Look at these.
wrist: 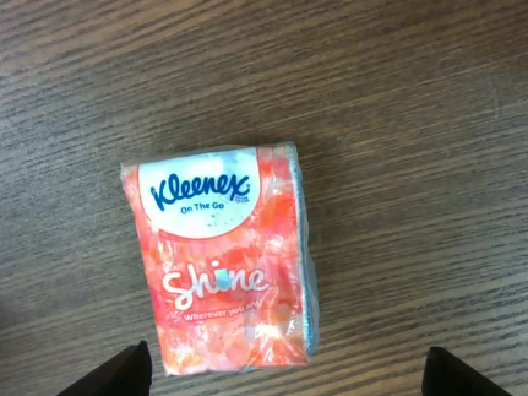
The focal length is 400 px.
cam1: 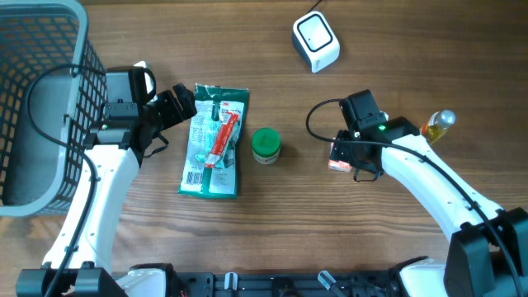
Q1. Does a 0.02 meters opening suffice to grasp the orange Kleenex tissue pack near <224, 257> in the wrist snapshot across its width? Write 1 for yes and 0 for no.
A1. 0

